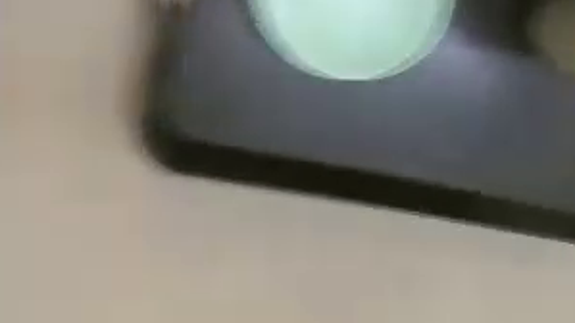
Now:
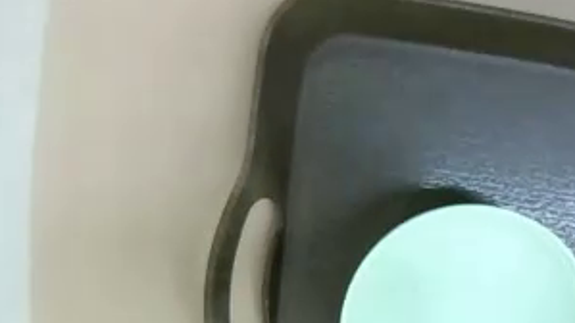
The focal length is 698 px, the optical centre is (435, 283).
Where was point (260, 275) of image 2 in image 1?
out of view
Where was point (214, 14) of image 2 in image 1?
out of view
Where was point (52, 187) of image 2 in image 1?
out of view
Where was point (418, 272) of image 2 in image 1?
out of view
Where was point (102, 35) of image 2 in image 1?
out of view
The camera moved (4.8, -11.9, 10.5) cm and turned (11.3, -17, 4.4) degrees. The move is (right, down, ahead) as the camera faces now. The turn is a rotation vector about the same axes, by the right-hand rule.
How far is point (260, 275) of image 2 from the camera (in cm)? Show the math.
In image 1: out of view, so can't triangulate
Depth by eye: about 33.9 cm
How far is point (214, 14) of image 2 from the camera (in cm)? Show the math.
In image 1: out of view, so can't triangulate
Depth by eye: about 31.5 cm
